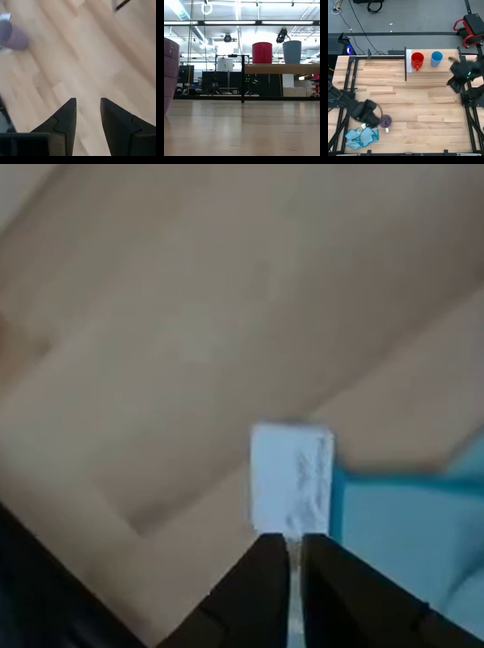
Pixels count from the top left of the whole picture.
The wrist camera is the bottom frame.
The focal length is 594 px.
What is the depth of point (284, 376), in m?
0.25
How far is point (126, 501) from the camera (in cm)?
27.8
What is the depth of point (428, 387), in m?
0.24
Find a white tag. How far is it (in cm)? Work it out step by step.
Position in the image: (291, 480)
Endpoints: (250, 480), (331, 480)
Size in the image = 331 − 250 = 81 px
True size ≈ 3.5 cm
Depth = focal length × true size / size in the image = 594 × 3.5 / 81 = 25.7 cm
